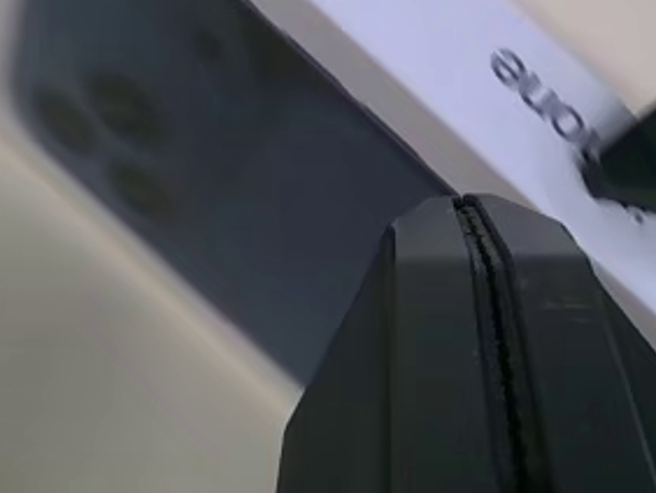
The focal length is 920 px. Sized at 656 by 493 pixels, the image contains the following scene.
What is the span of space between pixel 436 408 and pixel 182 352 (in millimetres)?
123

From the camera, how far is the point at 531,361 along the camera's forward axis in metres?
0.066

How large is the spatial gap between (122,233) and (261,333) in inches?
1.35

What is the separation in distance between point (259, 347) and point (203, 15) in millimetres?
79

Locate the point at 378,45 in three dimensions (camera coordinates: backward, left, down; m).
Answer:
(-0.115, -0.006, -0.026)

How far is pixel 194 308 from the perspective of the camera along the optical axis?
0.187 meters

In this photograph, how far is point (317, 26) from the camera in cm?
11.6

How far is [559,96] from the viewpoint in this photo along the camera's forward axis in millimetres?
127

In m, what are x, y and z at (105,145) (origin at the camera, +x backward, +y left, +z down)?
(-0.167, 0.040, -0.019)

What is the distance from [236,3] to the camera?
0.400 ft

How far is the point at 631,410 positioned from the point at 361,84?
0.066 meters

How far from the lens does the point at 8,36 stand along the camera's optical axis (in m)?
0.161

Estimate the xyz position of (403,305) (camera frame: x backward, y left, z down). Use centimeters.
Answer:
(-7.2, -0.6, 0.5)

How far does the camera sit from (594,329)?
0.069 m

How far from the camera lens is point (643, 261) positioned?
11.7 cm

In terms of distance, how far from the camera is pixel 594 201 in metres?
0.119
